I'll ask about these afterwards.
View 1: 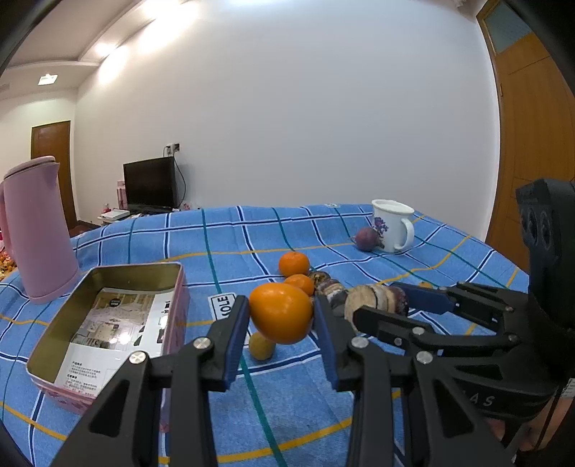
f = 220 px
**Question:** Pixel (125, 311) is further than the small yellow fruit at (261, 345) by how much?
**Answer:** I'd say 36 mm.

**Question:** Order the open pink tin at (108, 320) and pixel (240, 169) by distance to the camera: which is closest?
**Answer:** The open pink tin at (108, 320), by the look of it.

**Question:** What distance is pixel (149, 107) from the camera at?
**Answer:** It's roughly 1522 mm from the lens.

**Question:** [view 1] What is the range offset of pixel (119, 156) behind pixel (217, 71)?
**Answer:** Something like 613 mm.

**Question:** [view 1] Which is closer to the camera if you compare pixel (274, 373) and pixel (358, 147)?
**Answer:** Pixel (274, 373) sits closer.

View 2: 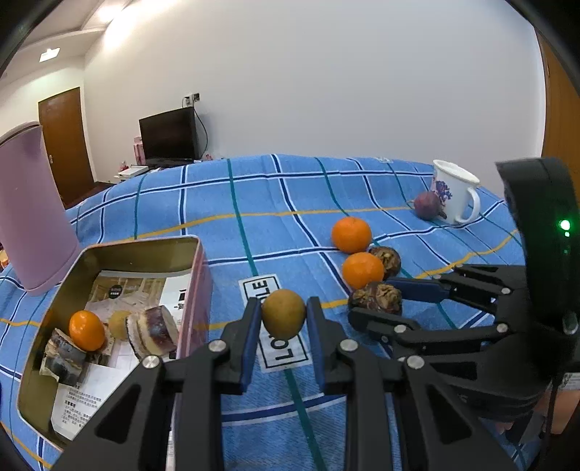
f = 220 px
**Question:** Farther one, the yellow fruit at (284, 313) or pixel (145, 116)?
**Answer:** That's pixel (145, 116).

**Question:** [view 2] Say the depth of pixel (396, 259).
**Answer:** That's 208 mm.

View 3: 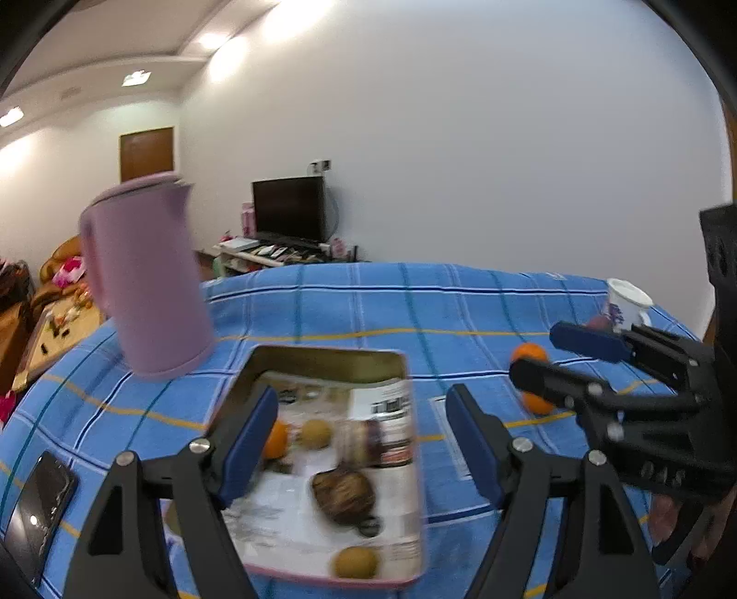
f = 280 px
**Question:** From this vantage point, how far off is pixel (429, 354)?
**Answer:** Roughly 321 mm from the viewpoint.

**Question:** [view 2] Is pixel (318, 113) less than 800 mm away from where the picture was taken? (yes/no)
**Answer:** no

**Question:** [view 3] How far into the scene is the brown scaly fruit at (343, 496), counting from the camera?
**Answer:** Around 147 mm.

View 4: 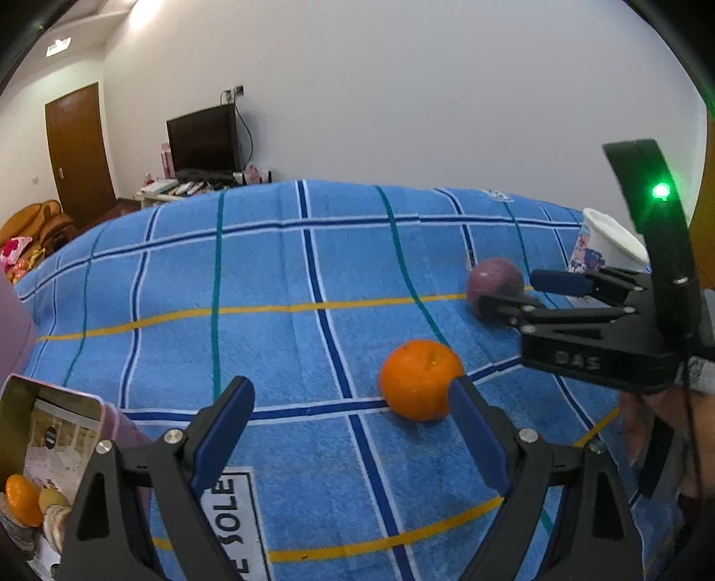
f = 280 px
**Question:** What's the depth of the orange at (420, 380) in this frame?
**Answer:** Maybe 128 mm.

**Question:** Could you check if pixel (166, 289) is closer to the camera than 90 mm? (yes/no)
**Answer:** no

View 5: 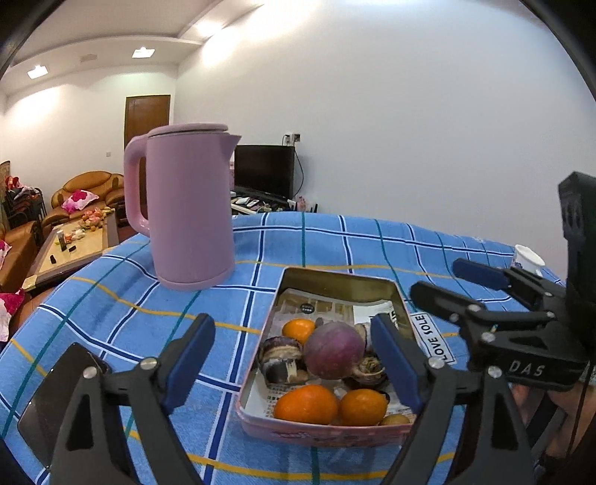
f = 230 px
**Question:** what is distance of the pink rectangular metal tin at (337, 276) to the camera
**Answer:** 286 mm.

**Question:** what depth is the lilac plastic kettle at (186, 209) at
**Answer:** I'd say 259 mm.

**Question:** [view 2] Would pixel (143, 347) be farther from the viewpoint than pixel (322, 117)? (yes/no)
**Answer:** no

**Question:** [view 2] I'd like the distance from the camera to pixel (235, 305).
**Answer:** About 185 mm from the camera.

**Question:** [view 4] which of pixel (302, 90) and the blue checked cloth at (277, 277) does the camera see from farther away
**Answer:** Pixel (302, 90) is the more distant one.

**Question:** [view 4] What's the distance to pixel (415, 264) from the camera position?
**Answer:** About 231 mm.

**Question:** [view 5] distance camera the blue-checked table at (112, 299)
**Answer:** Roughly 233 mm.

